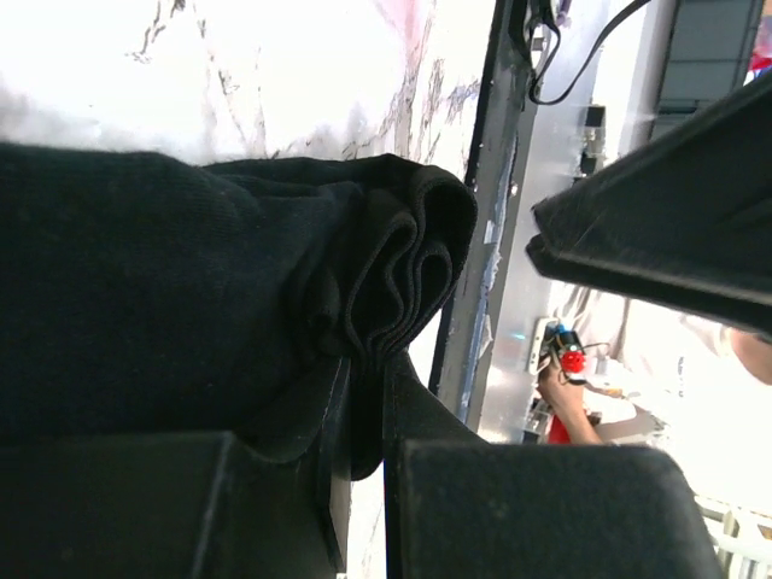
Sideways distance, fingertips to the black cloth located at (175,290)?

33 mm to the left

